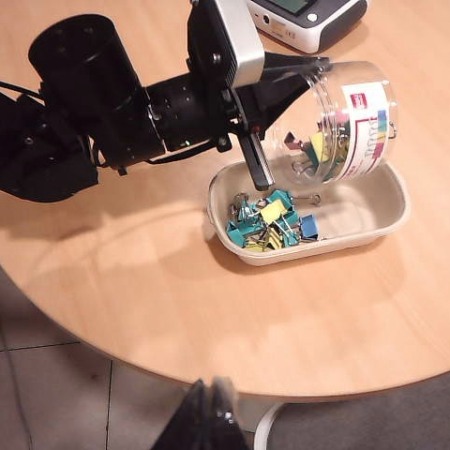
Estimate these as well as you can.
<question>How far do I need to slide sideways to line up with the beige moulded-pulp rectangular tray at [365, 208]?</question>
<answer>right 131mm</answer>
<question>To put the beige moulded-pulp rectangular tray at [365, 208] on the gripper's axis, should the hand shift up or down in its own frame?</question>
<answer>down</answer>
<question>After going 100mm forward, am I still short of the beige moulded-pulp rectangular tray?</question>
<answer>yep</answer>
